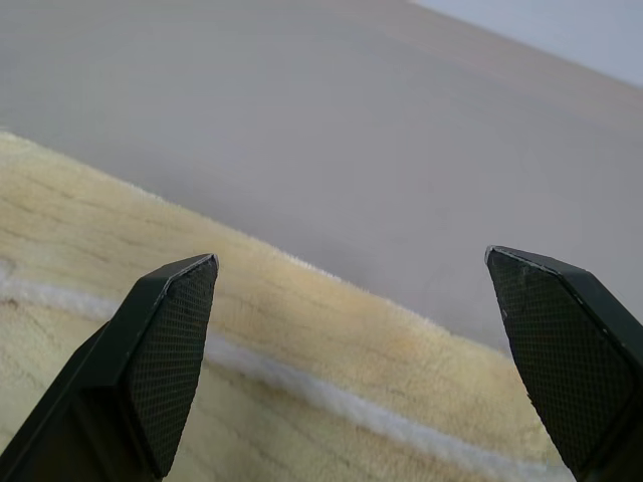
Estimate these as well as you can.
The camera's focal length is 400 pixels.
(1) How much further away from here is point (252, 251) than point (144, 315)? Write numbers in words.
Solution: Four inches.
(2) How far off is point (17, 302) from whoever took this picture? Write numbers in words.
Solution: Six inches.
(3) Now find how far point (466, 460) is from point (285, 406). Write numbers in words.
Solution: Two inches.
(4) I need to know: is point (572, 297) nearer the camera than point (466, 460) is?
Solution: Yep.
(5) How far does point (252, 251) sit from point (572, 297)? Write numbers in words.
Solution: Five inches.
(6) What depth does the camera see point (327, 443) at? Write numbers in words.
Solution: Five inches.
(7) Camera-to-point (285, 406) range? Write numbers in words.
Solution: Five inches.
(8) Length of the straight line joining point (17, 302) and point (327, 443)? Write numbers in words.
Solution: Five inches.
